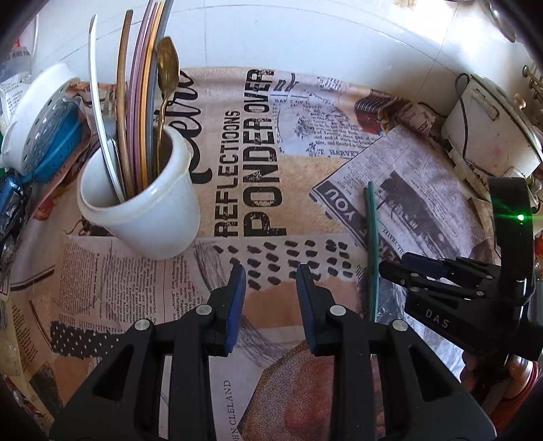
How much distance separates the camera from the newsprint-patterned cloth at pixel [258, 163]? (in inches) 9.6 in
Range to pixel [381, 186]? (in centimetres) 24.9 cm
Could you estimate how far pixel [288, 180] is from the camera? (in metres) 0.237 m
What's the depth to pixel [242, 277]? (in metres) 0.108 m
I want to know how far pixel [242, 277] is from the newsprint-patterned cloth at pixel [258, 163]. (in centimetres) 16.8 cm
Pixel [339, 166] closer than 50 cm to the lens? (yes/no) yes
